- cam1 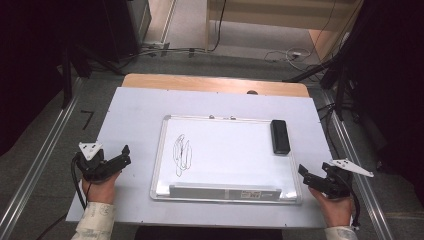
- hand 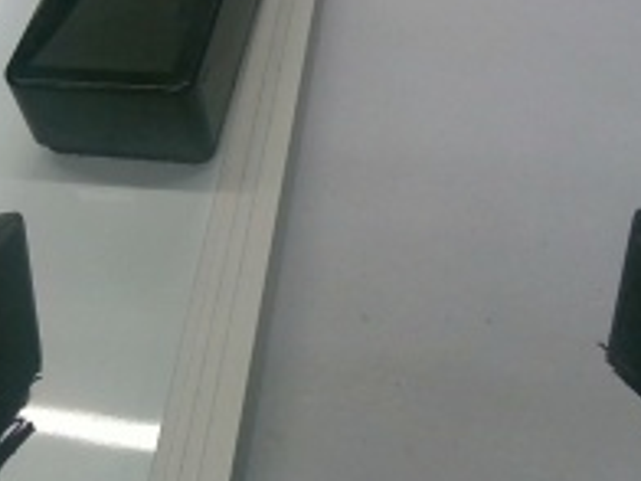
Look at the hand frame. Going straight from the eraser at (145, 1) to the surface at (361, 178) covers 74 mm.
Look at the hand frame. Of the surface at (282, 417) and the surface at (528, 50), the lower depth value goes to the surface at (282, 417).
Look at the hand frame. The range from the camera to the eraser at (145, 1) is 183 mm.
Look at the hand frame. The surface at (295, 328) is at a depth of 177 mm.
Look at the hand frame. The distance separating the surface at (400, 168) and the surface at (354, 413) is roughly 72 mm.
